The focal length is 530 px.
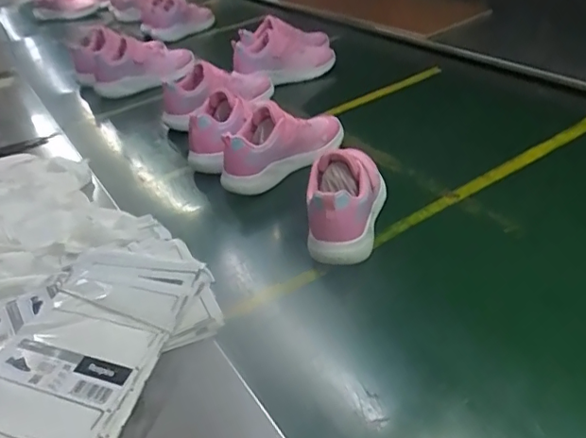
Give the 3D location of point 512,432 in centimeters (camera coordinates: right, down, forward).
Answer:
(18.0, 17.5, 43.5)

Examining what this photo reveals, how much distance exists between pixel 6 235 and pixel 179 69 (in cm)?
63.2

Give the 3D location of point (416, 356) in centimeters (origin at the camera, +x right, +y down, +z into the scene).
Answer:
(11.8, 13.2, 50.9)

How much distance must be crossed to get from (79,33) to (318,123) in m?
1.45

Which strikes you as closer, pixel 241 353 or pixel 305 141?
pixel 241 353

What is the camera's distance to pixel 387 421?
1.522ft

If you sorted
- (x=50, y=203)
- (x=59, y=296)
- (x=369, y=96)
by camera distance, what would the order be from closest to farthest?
(x=59, y=296)
(x=50, y=203)
(x=369, y=96)

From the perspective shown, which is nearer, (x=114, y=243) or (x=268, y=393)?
(x=268, y=393)

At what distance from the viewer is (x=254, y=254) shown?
793mm

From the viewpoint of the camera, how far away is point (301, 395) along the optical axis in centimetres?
49.1

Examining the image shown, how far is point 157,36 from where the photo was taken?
1.47 metres

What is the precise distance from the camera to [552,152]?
2.585 feet

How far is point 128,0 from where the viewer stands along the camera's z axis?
163.4cm

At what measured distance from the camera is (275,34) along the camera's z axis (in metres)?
1.14

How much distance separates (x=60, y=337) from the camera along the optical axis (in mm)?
515

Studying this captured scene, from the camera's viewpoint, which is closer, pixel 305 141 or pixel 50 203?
pixel 50 203

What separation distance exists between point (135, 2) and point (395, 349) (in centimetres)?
149.4

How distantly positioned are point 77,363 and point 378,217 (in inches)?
15.67

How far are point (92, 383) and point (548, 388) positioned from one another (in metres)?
0.40

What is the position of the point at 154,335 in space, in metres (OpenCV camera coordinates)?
(-0.131, 0.111, 0.504)

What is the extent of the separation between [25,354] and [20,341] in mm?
22

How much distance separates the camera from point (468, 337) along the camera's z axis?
0.51 m

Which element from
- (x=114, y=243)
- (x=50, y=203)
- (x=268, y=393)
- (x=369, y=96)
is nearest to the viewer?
(x=268, y=393)
